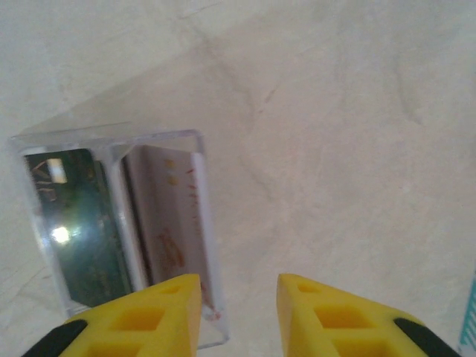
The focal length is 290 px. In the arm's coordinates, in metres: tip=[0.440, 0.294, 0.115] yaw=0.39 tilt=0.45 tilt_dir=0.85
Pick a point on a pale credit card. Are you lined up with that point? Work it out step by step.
Pale credit card: at (175, 216)
Where the gripper would land: (206, 243)
Gap right in the picture ≈ -0.008 m
Gap up in the picture ≈ 0.007 m
Picture right, in the arm's axes = (cos(yaw), sin(yaw)) = (cos(0.39), sin(0.39)) = (0.925, 0.380)
Picture up, in the arm's axes = (-sin(yaw), cos(yaw)) = (-0.380, 0.925)
Move = gap right × picture right + gap up × picture up = -0.008 × (0.925, 0.380) + 0.007 × (-0.380, 0.925) = (-0.010, 0.003) m
New position = tip + move = (0.440, 0.294) + (-0.010, 0.003) = (0.430, 0.297) m
Distance to move = √((-0.010)² + 0.003²) = 0.010 m
Lined up (within 0.02 m)? 0.010 < 0.02, so yes
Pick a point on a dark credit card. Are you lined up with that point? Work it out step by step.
Dark credit card: at (74, 223)
Where the gripper would land: (206, 243)
Gap right in the picture ≈ -0.051 m
Gap up in the picture ≈ 0.010 m
Picture right, in the arm's axes = (cos(yaw), sin(yaw)) = (cos(0.39), sin(0.39)) = (0.925, 0.380)
Picture up, in the arm's axes = (-sin(yaw), cos(yaw)) = (-0.380, 0.925)
Move = gap right × picture right + gap up × picture up = -0.051 × (0.925, 0.380) + 0.010 × (-0.380, 0.925) = (-0.051, -0.010) m
New position = tip + move = (0.440, 0.294) + (-0.051, -0.010) = (0.389, 0.284) m
Distance to move = √((-0.051)² + (-0.010)²) = 0.052 m
Lined up (within 0.02 m)? 0.052 ≥ 0.02, so no
